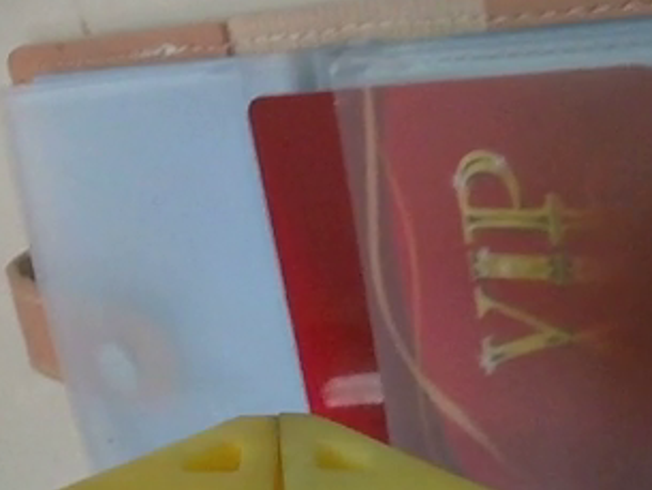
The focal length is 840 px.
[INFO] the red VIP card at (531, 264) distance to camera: 0.107 m
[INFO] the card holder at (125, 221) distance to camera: 0.160 m
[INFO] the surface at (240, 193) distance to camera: 0.142 m
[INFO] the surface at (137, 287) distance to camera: 0.165 m
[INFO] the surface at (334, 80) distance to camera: 0.116 m
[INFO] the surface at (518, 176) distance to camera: 0.104 m
